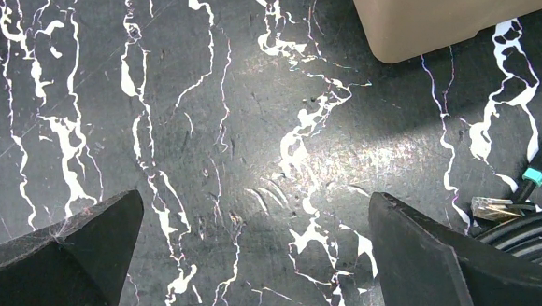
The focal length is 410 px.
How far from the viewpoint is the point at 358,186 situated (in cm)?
23.6

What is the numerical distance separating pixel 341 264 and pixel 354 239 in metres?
0.016

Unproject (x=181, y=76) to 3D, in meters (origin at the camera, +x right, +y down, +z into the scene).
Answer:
(-0.059, -0.051, 0.270)

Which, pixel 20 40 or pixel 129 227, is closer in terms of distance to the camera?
pixel 129 227

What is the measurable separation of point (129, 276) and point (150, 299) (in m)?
0.021

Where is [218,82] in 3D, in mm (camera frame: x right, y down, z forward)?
(-34, -46, 263)

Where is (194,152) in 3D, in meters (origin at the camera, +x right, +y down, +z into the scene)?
(-0.049, 0.000, 0.260)

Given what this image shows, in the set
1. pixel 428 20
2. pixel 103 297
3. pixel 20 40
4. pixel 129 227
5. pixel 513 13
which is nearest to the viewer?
pixel 103 297

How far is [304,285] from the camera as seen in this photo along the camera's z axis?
23.4 cm

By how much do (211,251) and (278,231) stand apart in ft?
0.143

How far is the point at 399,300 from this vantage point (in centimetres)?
11.4

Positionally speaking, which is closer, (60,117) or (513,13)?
(513,13)

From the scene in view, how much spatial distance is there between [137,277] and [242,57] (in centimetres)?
15.5

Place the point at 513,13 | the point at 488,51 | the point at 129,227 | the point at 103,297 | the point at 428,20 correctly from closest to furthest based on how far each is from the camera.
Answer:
the point at 103,297, the point at 129,227, the point at 428,20, the point at 513,13, the point at 488,51

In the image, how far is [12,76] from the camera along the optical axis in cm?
29.7

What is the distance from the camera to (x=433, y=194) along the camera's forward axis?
0.745ft

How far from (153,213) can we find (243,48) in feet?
0.397

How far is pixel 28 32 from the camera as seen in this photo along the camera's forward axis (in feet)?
0.986

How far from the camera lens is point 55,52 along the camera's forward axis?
0.960ft

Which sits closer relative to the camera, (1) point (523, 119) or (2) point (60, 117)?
(1) point (523, 119)

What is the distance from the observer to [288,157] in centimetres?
24.7

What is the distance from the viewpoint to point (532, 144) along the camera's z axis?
22.1 cm

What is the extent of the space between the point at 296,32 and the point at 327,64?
3.0cm
